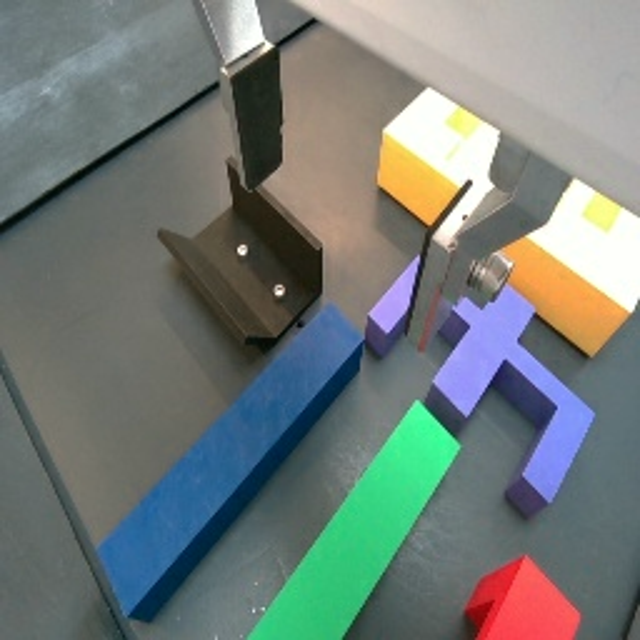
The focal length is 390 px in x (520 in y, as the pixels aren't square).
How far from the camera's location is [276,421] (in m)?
0.266

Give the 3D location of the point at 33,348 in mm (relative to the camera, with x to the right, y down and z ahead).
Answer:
(-242, 19, 335)

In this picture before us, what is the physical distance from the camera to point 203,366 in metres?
0.327

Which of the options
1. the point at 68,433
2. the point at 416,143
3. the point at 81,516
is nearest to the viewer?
the point at 81,516

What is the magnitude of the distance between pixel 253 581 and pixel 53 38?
44.3 cm

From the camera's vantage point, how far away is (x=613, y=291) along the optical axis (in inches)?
11.40

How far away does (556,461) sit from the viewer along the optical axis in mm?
260

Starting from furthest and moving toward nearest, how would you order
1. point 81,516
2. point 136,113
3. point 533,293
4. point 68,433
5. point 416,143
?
point 136,113 → point 416,143 → point 533,293 → point 68,433 → point 81,516

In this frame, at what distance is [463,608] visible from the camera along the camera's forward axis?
25.0 cm

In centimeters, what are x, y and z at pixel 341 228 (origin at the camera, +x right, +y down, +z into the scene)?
(2.8, -6.8, 39.1)

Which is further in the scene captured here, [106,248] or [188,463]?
[106,248]

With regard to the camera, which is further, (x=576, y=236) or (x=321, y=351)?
(x=576, y=236)

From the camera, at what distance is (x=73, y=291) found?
0.361 meters

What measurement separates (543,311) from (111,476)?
365 millimetres

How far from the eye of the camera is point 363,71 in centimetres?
51.1

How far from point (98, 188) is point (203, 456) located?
0.288 meters

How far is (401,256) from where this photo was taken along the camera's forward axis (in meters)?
0.376

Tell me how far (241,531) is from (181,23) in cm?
43.9

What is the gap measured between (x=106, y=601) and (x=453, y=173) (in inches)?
14.29

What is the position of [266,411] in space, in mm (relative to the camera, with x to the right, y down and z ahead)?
(-32, 47, 269)

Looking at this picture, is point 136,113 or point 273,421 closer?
point 273,421

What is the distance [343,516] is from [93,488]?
0.608ft

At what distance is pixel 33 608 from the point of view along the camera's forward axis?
22.2 cm
